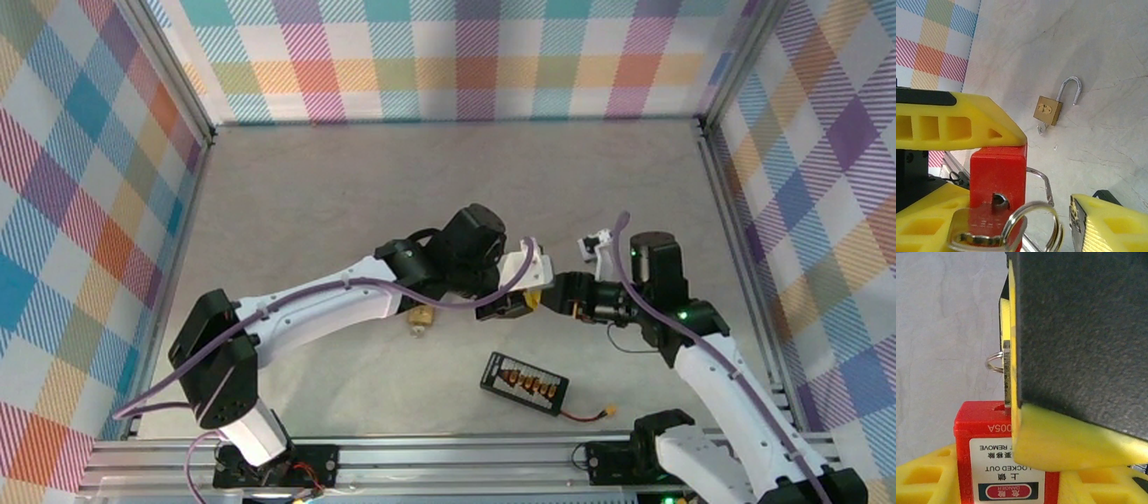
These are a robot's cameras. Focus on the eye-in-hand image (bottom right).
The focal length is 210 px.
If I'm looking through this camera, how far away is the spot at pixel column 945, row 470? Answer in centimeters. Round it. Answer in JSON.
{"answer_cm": 7}

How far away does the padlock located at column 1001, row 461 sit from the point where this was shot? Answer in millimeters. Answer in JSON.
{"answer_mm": 71}

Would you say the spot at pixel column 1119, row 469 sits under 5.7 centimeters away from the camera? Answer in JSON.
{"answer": false}

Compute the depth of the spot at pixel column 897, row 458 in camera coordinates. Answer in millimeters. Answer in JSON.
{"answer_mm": 269}

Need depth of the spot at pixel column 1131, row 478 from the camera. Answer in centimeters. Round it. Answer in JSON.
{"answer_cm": 6}

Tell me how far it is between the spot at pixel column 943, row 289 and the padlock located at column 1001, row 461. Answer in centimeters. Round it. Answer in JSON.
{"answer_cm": 39}

